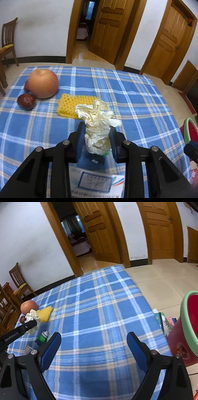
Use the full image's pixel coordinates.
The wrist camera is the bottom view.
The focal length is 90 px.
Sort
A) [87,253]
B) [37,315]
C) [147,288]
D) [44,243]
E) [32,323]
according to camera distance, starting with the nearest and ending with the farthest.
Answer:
1. [32,323]
2. [37,315]
3. [147,288]
4. [44,243]
5. [87,253]

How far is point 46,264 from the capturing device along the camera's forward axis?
1.370 meters

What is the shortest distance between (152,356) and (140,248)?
1.625m

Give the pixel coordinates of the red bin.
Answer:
(197,333)

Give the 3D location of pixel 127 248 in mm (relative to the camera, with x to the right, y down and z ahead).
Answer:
(460, -828, 1266)

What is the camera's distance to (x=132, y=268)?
145.6cm

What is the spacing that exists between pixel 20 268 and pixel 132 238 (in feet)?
6.789

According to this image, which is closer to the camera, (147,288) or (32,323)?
(32,323)

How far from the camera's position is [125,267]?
1506mm

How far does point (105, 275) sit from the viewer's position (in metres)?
0.346

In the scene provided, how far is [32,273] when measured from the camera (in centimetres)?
142.7

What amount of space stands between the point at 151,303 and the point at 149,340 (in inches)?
32.82

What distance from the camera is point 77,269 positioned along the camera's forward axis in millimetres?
1523

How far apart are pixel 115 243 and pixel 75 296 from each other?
1537 millimetres

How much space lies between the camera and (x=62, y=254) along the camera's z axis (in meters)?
1.302

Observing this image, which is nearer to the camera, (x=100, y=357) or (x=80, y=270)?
(x=100, y=357)

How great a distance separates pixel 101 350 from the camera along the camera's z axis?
0.523 ft

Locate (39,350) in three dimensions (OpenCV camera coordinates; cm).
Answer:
(-5.6, 4.6, 6.6)
